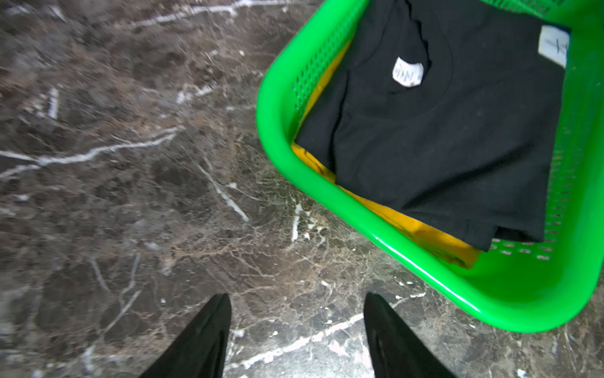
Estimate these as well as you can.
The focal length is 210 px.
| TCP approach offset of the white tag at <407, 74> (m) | 0.175 |
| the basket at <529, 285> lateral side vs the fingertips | right |
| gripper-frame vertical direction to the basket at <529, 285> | down |
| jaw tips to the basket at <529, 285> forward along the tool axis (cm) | 4.5 |
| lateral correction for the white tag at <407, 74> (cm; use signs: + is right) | +11.2 |
